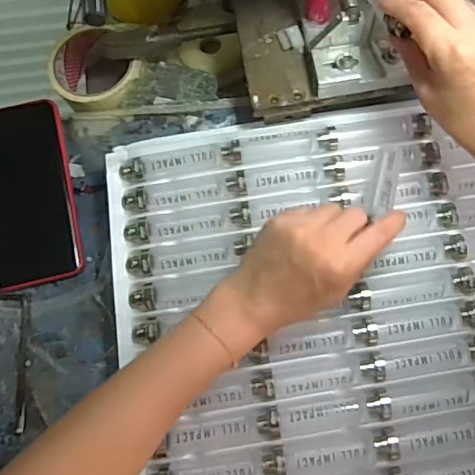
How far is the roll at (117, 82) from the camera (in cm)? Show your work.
Edge pixels: (48, 69), (142, 69)
Actual span ≈ 9.9 cm
Span in the image = 142 - 48 = 94 px
Focal length ≈ 480 px
Depth = focal length * actual span / span in the image = 480 * 9.9 / 94 = 50.6 cm
